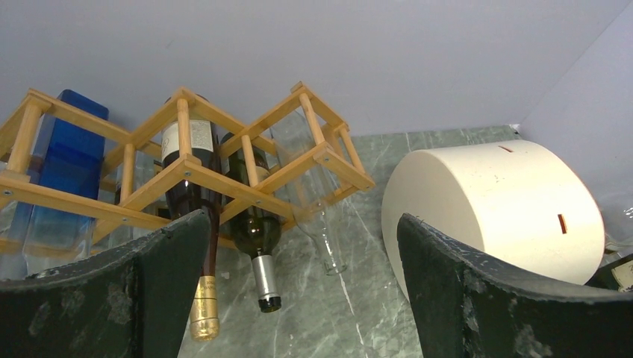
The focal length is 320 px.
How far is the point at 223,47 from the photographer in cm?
50.0

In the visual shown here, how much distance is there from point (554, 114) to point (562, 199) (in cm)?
57.9

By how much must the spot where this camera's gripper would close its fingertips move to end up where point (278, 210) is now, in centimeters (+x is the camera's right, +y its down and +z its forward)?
(-4.4, 2.3, 29.0)

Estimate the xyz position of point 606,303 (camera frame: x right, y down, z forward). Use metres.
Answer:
(0.039, 0.017, 0.043)

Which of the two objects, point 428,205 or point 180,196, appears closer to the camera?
point 180,196

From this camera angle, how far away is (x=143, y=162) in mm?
458

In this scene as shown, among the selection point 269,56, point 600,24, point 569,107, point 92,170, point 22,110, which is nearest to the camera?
point 22,110

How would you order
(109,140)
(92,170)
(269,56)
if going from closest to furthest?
(92,170)
(109,140)
(269,56)

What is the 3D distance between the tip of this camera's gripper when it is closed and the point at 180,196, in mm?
285

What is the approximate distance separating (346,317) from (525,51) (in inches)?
25.78

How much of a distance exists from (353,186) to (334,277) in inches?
6.90

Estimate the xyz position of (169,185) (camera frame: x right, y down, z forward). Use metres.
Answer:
(-0.157, 0.005, 0.344)

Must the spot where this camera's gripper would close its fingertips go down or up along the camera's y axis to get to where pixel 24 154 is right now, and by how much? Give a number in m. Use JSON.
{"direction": "up", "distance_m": 0.043}

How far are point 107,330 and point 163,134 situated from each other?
0.390 m

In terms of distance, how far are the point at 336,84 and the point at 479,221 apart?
15.16 inches

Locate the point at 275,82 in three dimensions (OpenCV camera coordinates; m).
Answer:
(-0.073, -0.177, 0.577)

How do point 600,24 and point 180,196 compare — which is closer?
point 180,196

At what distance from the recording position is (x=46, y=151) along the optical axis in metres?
0.371

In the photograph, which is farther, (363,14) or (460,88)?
(460,88)

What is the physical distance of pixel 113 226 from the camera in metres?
0.373

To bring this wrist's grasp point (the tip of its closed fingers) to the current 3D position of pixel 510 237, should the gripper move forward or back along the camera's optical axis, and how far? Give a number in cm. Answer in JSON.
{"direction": "forward", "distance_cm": 19.1}

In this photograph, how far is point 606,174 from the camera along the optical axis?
0.715 meters

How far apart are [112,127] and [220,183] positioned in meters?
0.175

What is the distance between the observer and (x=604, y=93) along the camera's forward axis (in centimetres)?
70.2

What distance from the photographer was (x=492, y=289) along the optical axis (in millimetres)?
70

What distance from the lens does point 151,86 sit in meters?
0.519

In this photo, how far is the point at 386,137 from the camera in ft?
2.482
